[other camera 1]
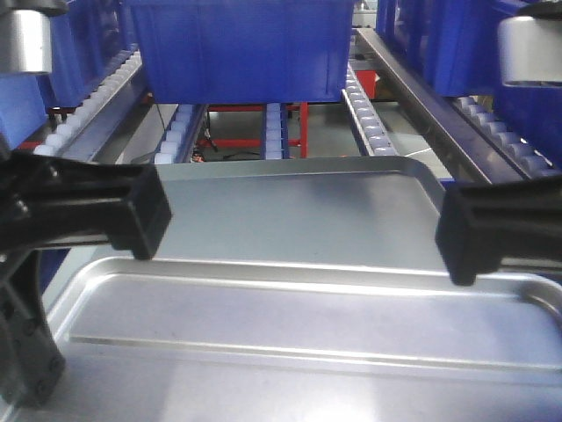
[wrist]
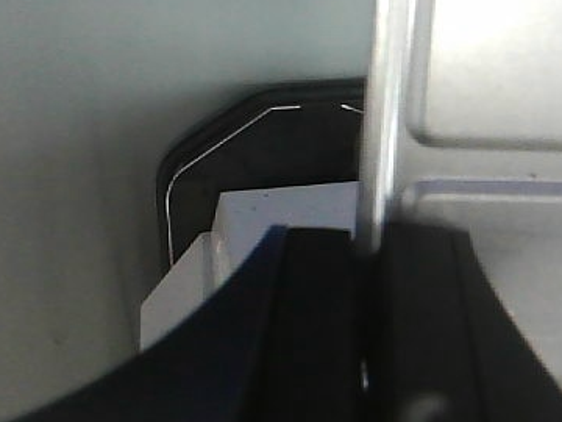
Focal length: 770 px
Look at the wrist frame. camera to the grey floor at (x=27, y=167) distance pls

~100.2cm

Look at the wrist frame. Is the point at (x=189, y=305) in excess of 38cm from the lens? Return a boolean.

true

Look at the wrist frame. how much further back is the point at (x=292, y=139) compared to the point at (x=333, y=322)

~86.9cm

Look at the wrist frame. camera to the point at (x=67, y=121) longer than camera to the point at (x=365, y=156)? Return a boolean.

true

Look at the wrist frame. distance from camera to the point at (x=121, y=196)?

~103.6cm

